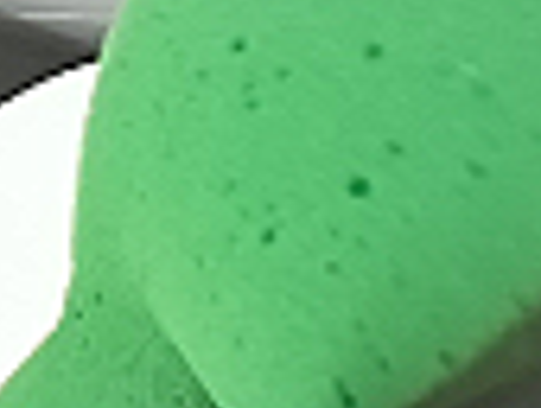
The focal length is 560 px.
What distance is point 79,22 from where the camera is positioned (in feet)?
1.312

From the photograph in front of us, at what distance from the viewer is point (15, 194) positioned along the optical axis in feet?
0.854

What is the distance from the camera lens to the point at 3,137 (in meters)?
0.272

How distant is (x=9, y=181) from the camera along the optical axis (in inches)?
10.39
